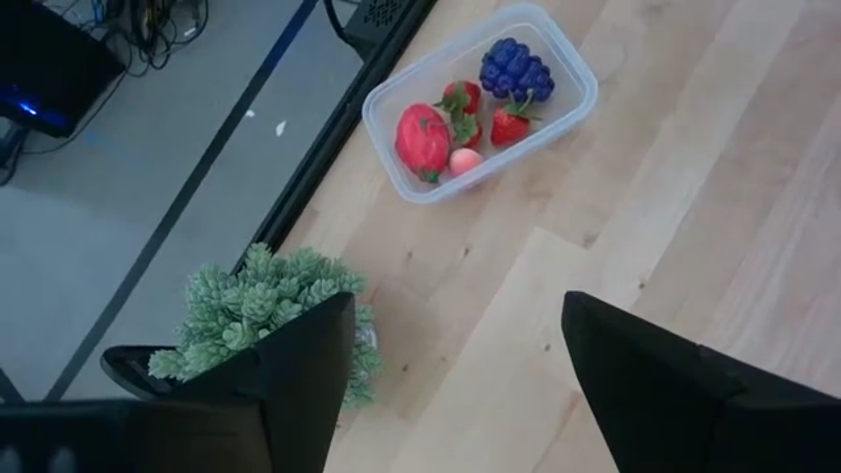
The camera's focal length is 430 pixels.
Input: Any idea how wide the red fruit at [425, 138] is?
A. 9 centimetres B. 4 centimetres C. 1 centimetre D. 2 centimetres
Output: B. 4 centimetres
